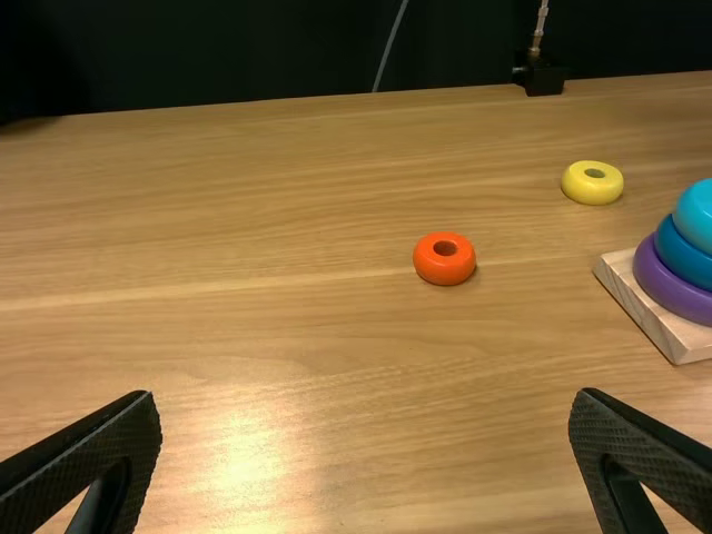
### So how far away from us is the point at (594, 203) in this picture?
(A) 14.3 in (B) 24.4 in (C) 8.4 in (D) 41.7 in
(A) 14.3 in

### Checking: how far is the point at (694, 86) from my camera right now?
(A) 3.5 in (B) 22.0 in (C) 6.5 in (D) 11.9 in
(B) 22.0 in

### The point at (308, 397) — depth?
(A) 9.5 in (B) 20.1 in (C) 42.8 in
(A) 9.5 in

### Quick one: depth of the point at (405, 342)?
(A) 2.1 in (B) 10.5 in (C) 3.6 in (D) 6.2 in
(B) 10.5 in

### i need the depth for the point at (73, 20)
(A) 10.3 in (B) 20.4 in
(B) 20.4 in

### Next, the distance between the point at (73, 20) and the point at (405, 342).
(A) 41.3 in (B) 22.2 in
(B) 22.2 in

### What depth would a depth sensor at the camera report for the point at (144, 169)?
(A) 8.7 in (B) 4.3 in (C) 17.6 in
(C) 17.6 in

